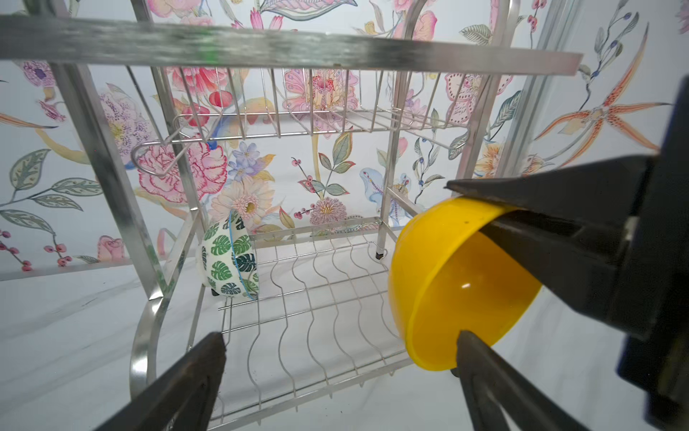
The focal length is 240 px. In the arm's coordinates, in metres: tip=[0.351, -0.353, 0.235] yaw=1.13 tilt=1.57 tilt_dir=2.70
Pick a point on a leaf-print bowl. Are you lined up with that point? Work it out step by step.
Leaf-print bowl: at (227, 257)
Going straight down, the gripper lands: below the image
Offset right in the image ~ -0.126 m
Offset up in the image ~ 0.167 m
Image right, in the arm's axes = (cos(yaw), sin(yaw)) = (cos(1.13), sin(1.13)) = (0.427, 0.904)
Image up, in the arm's axes = (-sin(yaw), cos(yaw)) = (-0.904, 0.427)
Move = offset right * image right + offset up * image up = -0.126 * (0.427, 0.904) + 0.167 * (-0.904, 0.427) = (-0.205, -0.043) m
Target = tip + move = (0.351, -0.353) + (-0.205, -0.043) = (0.146, -0.396) m
Length of the move = sqrt((-0.205)**2 + (-0.043)**2) = 0.209 m
Lined up (within 0.02 m)? 0.209 >= 0.02, so no
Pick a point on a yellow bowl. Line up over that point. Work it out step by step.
Yellow bowl: at (458, 284)
Going straight down, the gripper lands: below the image
Offset right in the image ~ 0.087 m
Offset up in the image ~ 0.070 m
Image right, in the arm's axes = (cos(yaw), sin(yaw)) = (cos(1.13), sin(1.13)) = (0.427, 0.904)
Image up, in the arm's axes = (-sin(yaw), cos(yaw)) = (-0.904, 0.427)
Move = offset right * image right + offset up * image up = 0.087 * (0.427, 0.904) + 0.070 * (-0.904, 0.427) = (-0.026, 0.109) m
Target = tip + move = (0.351, -0.353) + (-0.026, 0.109) = (0.325, -0.244) m
Length of the move = sqrt((-0.026)**2 + 0.109**2) = 0.112 m
Lined up already (within 0.02 m)? 0.112 >= 0.02, so no
